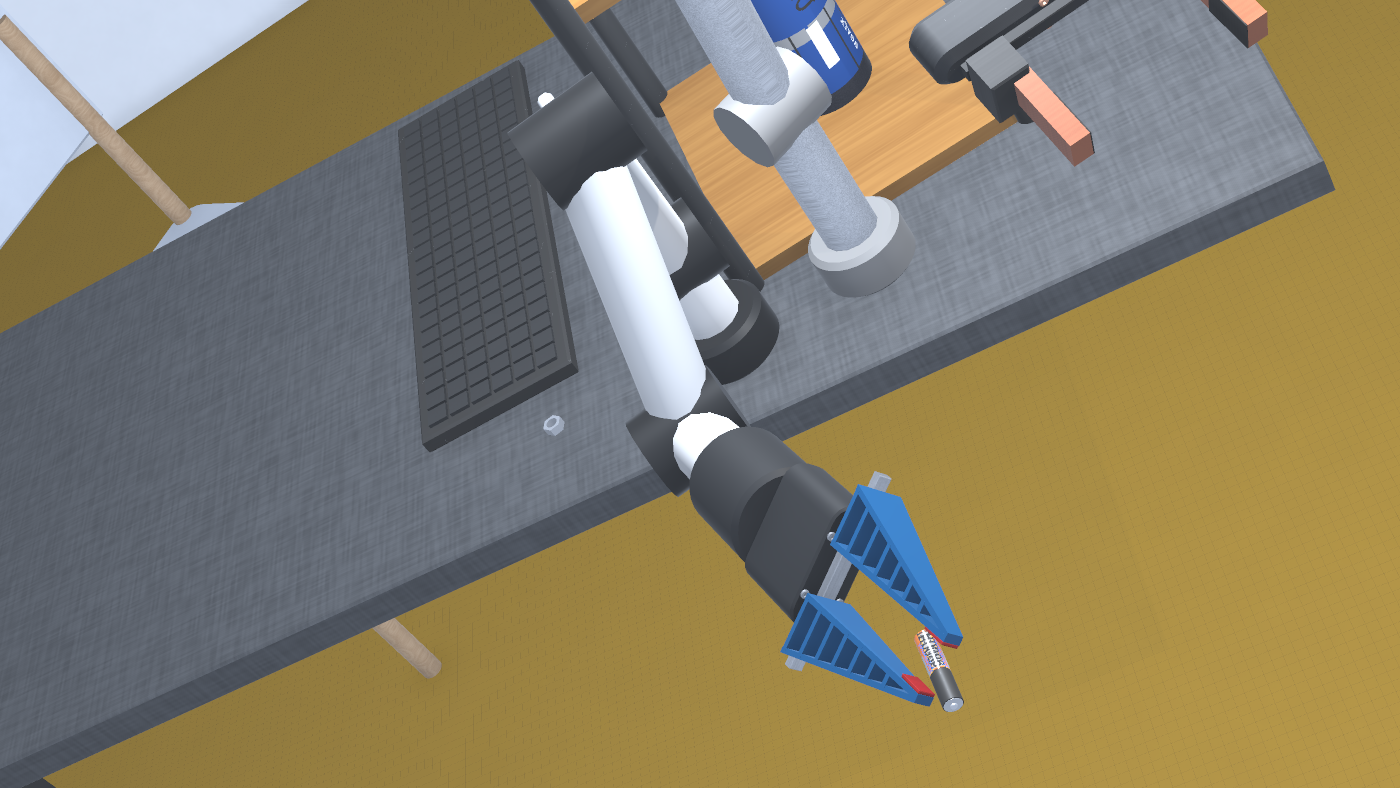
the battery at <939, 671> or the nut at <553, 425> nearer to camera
Going with the battery.
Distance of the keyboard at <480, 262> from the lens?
About 154 centimeters from the camera.
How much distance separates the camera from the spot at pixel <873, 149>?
The spot at pixel <873, 149> sits about 139 centimeters away.
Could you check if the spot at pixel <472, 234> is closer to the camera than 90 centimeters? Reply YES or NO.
NO.
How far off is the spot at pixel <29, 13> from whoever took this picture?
It's roughly 391 centimeters from the lens.
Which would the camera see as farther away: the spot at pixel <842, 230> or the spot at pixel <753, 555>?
The spot at pixel <842, 230>, by depth.
